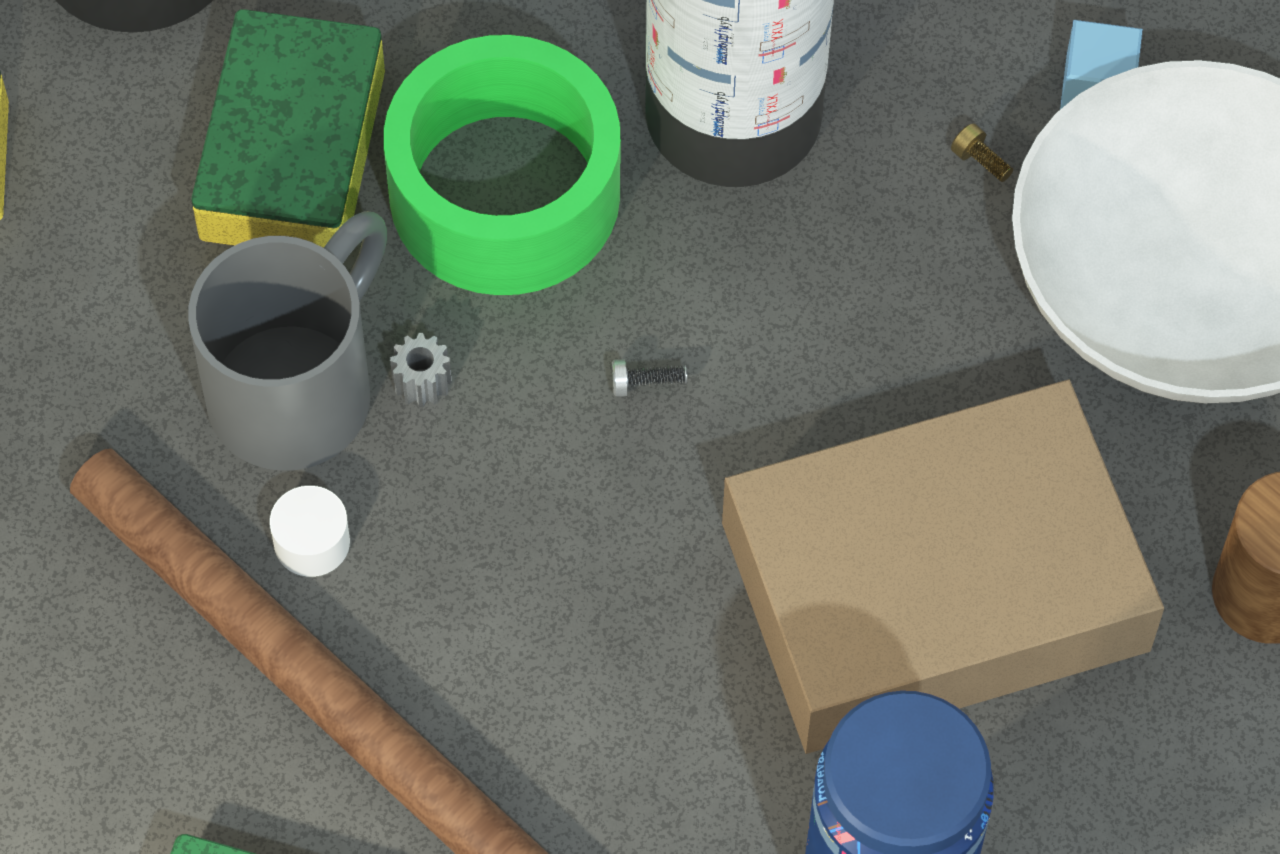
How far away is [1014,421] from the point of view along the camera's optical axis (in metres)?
1.528

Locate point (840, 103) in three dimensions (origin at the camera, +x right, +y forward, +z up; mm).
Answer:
(86, 1646, 139)

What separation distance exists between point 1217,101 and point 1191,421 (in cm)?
14.0

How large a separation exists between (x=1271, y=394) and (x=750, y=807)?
0.269 m

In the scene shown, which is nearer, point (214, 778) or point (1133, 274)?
point (214, 778)

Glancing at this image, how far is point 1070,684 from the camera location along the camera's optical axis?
1.526 meters

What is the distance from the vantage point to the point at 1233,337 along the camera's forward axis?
62.66 inches

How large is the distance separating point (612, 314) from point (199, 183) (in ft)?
0.588

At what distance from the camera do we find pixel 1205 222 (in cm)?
161.6

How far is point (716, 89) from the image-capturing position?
1558 mm

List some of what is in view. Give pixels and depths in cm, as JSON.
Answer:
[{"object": "cylinder", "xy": [310, 531], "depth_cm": 153.1}, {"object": "mug", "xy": [283, 334], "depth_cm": 159.0}]

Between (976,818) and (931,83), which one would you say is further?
(931,83)

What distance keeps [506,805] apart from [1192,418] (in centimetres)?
32.7

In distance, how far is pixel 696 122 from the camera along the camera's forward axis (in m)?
1.587

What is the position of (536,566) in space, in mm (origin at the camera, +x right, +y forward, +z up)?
(-42, 1548, -56)

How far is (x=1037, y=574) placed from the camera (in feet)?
4.917

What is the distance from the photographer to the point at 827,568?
1.499 meters

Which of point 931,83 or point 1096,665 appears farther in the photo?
point 931,83
